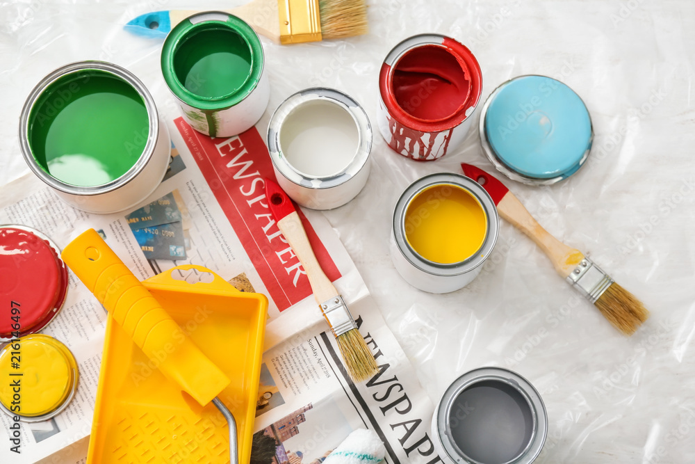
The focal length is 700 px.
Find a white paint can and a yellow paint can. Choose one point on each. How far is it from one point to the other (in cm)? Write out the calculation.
White paint can: at (320, 147), depth ≈ 59.5 cm
Yellow paint can: at (443, 232), depth ≈ 57.6 cm
Offset in the image plane ≈ 12.6 cm
Depth offset = 59.5 - 57.6 = 1.9 cm
Distance = √(offset in the image plane² + depth offset²) = √(12.6² + 1.9²) = 12.7 cm
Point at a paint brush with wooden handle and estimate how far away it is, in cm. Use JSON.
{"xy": [322, 287], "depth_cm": 58.3}
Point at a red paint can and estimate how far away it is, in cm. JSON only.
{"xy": [427, 95], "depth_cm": 59.4}
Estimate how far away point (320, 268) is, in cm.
58.9
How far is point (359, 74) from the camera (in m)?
0.629
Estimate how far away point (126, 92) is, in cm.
58.9
